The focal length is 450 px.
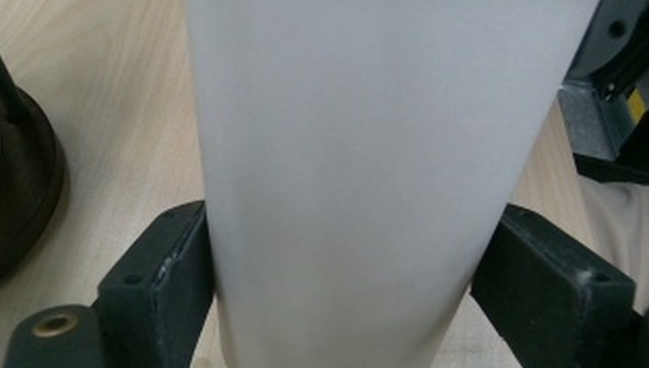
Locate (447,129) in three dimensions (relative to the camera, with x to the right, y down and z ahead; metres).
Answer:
(0.015, -0.007, 0.058)

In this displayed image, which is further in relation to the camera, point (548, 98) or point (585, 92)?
point (585, 92)

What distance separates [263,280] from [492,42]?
0.049 meters

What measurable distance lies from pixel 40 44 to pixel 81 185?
0.275 feet

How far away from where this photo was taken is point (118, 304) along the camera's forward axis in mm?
63

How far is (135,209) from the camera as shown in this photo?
16.4cm

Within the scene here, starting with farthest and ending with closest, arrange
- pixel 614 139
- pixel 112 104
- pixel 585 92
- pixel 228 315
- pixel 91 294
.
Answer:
pixel 585 92 → pixel 614 139 → pixel 112 104 → pixel 91 294 → pixel 228 315

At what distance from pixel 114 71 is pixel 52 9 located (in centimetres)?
5.4

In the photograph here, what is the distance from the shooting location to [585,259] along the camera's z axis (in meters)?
0.073

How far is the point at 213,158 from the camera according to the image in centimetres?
7.0

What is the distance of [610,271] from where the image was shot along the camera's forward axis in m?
0.069

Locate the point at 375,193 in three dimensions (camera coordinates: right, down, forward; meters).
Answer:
(0.007, 0.001, 0.062)

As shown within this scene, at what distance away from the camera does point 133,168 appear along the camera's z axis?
0.174m

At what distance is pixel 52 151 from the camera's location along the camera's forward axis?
161 mm

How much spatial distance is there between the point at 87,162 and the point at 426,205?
153 mm

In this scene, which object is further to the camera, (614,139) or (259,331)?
(614,139)

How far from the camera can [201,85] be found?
0.066 m

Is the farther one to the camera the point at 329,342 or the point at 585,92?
the point at 585,92

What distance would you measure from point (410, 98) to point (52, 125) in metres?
0.174

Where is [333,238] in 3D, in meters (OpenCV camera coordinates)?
(0.001, 0.008, 0.067)

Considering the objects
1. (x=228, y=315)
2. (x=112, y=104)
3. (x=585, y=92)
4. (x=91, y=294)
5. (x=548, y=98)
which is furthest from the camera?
(x=585, y=92)

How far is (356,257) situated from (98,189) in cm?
13.4

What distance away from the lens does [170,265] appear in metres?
0.071
